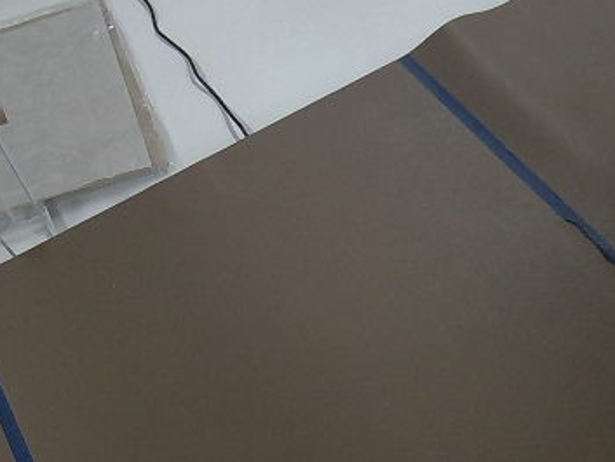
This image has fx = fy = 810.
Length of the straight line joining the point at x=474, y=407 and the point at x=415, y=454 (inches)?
I get 1.9 inches.
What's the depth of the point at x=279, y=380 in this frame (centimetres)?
The camera is 52.5 centimetres from the point at x=279, y=380.
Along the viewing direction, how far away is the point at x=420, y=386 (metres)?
Roughly 0.517 metres.
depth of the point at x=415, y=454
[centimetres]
That's 49.1 centimetres.
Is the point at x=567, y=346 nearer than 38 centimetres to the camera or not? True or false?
False.
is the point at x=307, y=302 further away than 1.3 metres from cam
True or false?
False.
